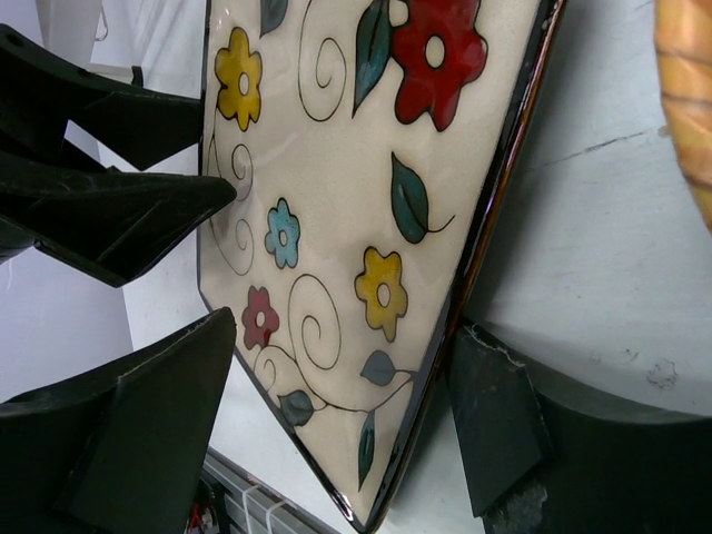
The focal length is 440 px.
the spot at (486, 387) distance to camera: 10cm
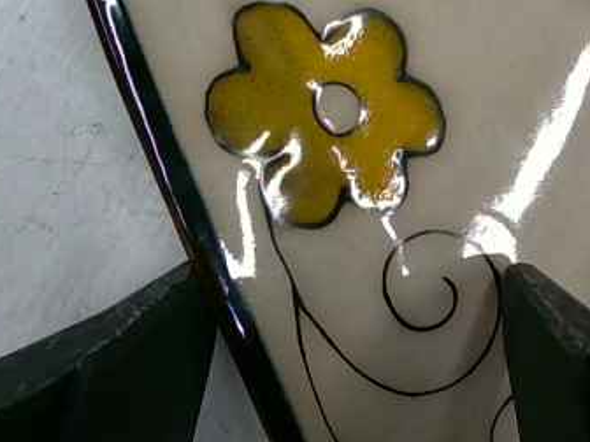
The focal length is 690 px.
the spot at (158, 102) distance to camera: 14cm
